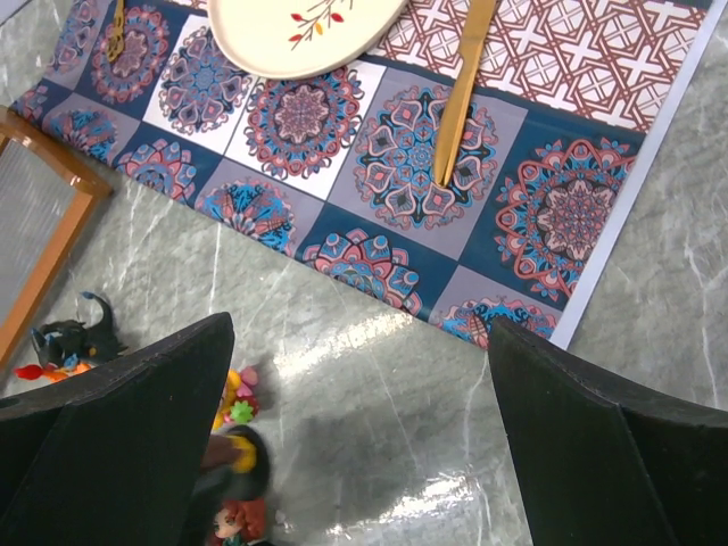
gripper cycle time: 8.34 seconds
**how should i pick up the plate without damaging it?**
grip it firmly by the rim and lift it slowly, keeping it level.

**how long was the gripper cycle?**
8.34 seconds

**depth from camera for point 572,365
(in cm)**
9.8

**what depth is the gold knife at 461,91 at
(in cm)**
32.1

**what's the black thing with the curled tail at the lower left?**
a small black toy figure

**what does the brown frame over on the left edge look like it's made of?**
it looks like it's made of wood.

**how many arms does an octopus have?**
eight

